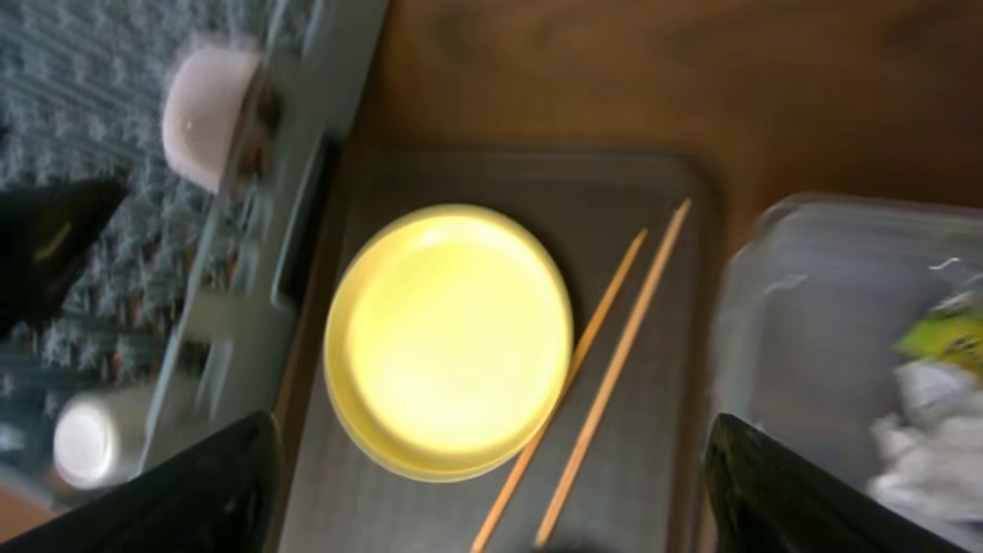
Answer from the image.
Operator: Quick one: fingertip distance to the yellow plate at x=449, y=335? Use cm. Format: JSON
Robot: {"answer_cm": 27.4}
